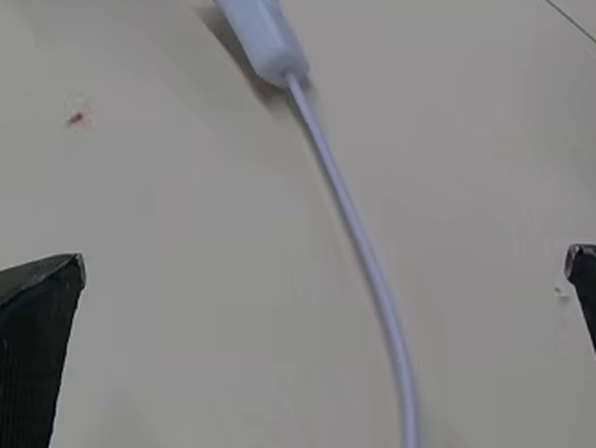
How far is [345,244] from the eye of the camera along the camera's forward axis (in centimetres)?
21.8

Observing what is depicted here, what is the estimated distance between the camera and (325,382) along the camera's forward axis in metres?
0.19

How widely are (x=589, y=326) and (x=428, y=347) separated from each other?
102mm

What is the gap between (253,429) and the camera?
6.83 inches

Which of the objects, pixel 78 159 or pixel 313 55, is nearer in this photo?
pixel 78 159

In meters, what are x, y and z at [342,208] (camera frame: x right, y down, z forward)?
(0.014, -0.005, 0.227)

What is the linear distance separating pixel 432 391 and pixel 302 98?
10.8 centimetres

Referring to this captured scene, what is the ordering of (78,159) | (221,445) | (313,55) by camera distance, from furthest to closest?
1. (313,55)
2. (78,159)
3. (221,445)

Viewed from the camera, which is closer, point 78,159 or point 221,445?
point 221,445

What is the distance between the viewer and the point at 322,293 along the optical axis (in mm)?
206

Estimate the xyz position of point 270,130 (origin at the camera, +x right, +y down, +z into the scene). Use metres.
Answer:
(-0.010, -0.031, 0.241)

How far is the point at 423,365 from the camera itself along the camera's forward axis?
197mm

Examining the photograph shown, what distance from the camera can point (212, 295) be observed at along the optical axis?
0.20 m

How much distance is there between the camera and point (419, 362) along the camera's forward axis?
0.20 m

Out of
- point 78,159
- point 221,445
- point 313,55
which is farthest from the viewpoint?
point 313,55

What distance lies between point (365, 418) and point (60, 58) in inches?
6.19

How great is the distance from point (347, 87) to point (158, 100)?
70mm

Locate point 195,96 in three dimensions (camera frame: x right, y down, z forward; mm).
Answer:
(-35, -44, 244)

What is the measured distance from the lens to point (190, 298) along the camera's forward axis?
0.20 metres

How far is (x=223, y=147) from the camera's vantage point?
0.23 metres

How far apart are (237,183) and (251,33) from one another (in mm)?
53

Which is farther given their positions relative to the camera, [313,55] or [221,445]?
[313,55]

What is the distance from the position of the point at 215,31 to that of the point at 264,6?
0.03m
